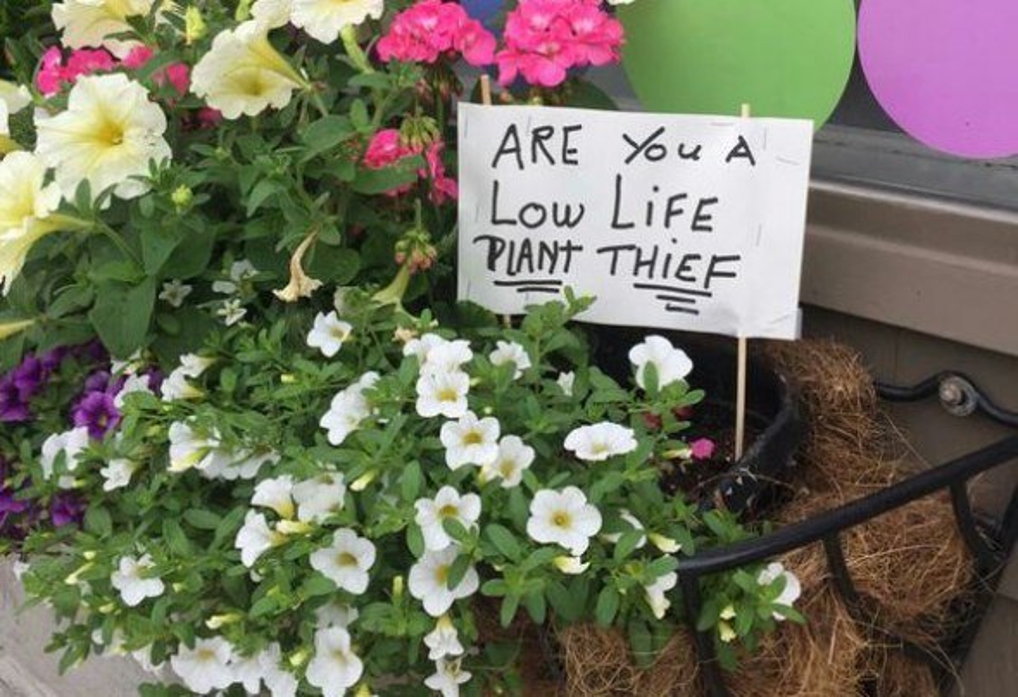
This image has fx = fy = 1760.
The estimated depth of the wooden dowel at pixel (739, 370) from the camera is 46.5in.
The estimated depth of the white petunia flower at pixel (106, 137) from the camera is 46.4in.
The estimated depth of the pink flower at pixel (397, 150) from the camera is 46.8in.
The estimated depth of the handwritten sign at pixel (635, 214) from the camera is 46.6in.
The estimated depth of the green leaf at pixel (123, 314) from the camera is 46.2in.
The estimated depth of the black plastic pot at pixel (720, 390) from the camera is 51.1in.
